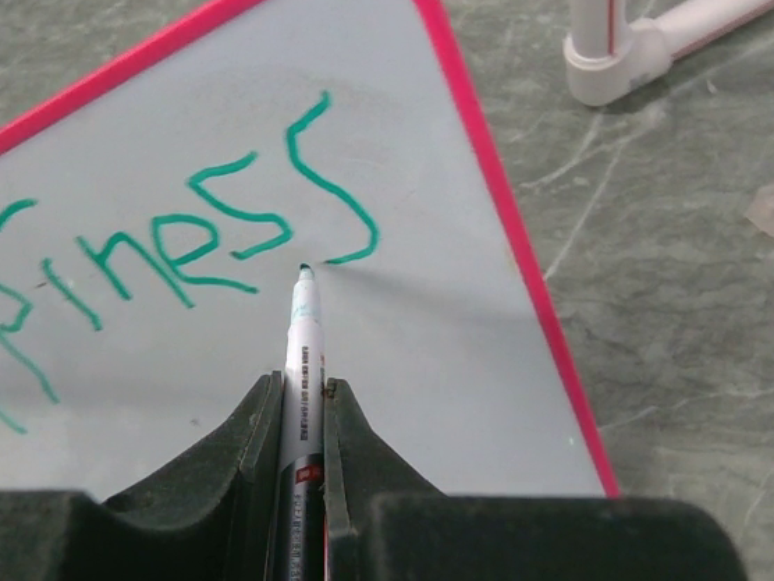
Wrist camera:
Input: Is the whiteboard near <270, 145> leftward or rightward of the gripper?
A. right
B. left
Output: B.
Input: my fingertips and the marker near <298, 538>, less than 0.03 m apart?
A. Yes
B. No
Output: B.
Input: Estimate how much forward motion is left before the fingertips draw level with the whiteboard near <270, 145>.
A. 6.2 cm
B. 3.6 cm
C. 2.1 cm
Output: A.
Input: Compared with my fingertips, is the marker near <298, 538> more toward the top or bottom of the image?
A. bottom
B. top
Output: A.
